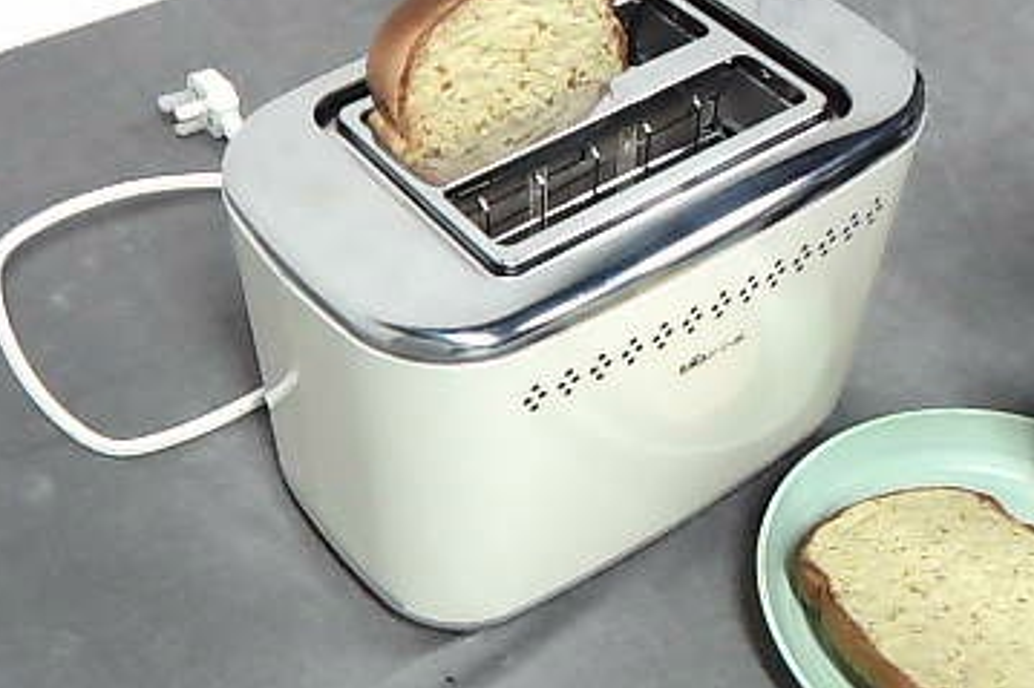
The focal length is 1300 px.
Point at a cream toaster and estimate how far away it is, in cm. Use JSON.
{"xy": [525, 361], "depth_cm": 41.4}
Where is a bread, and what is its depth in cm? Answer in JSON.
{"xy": [974, 623], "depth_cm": 50.9}
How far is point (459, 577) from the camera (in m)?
0.498
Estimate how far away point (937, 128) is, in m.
0.755
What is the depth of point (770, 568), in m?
0.537
